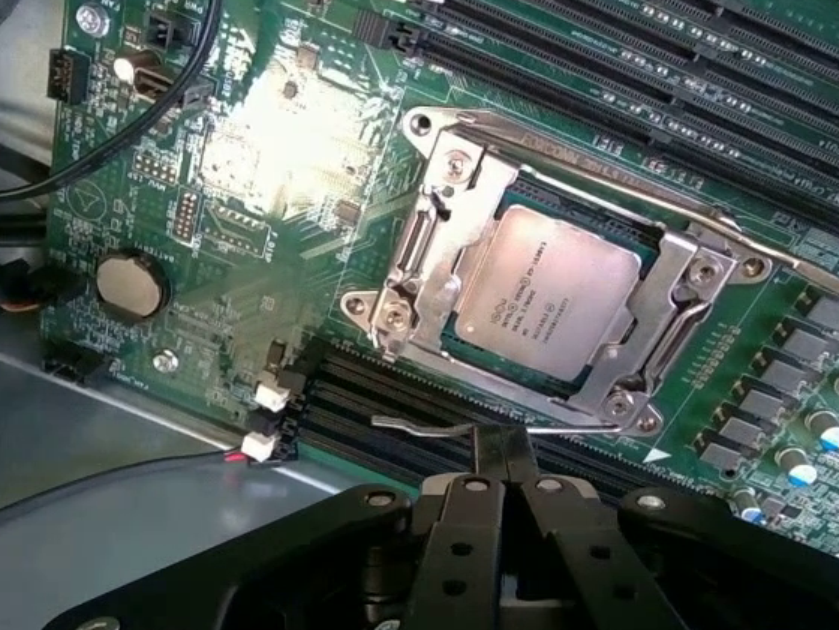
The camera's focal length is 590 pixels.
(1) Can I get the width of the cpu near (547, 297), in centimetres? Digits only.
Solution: 3.8
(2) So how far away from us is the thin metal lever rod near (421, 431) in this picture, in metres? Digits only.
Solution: 0.182
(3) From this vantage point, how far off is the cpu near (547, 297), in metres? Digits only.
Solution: 0.155
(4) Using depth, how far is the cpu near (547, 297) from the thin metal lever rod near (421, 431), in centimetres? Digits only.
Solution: 6.0
